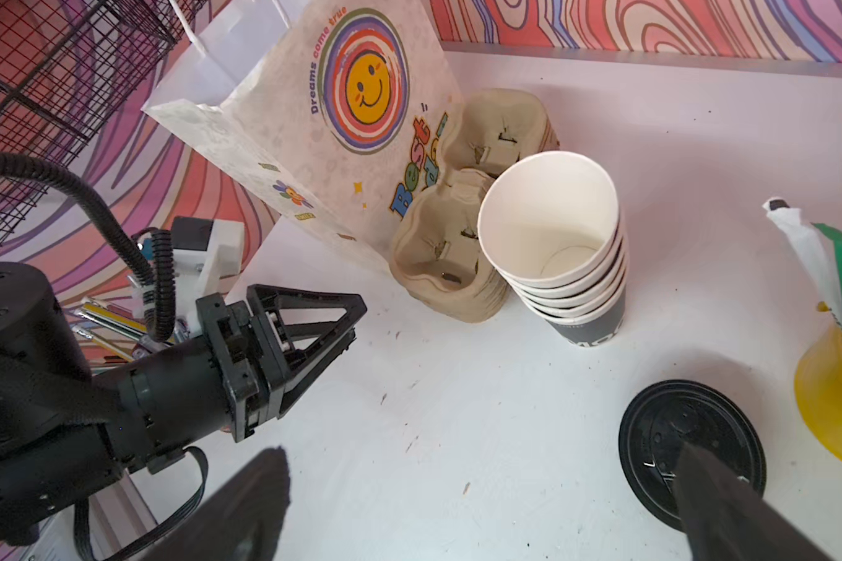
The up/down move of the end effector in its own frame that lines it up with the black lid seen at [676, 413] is 162 millimeters down.
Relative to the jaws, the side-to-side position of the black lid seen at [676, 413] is 145 millimeters to the right.
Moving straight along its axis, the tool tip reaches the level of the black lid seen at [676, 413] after 161 millimeters.
